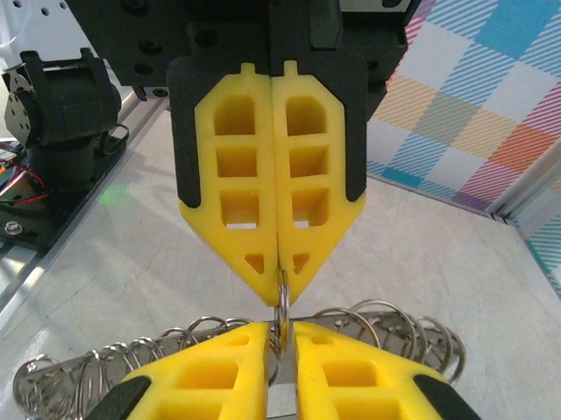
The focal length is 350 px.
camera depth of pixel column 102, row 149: 44 centimetres.
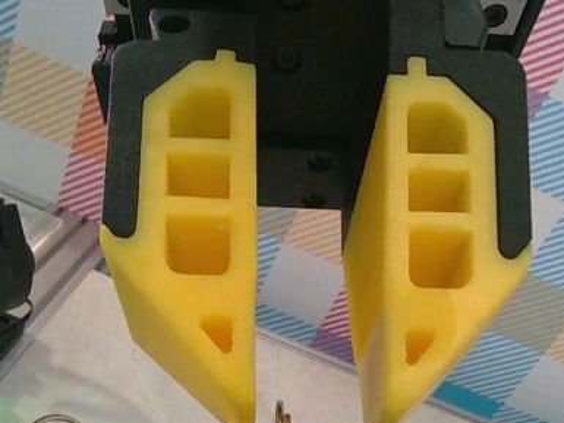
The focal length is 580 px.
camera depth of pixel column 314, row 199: 16 centimetres.
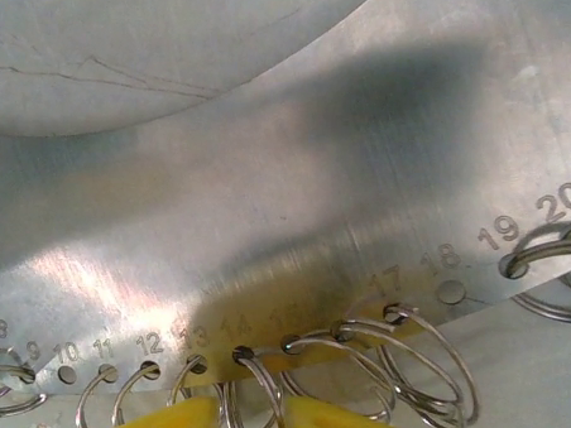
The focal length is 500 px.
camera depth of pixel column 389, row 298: 9 centimetres.
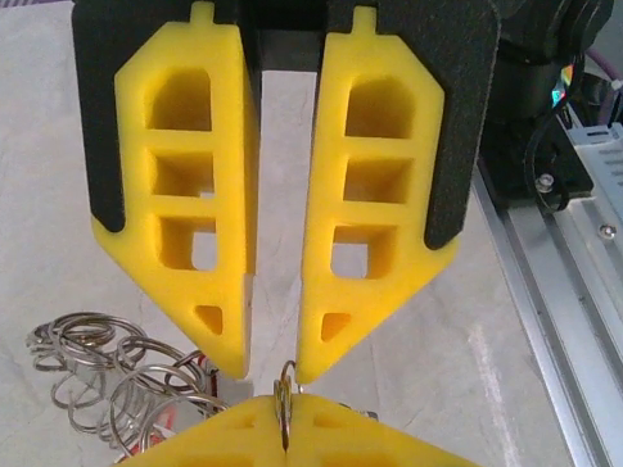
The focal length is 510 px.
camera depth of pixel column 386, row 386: 29 centimetres.
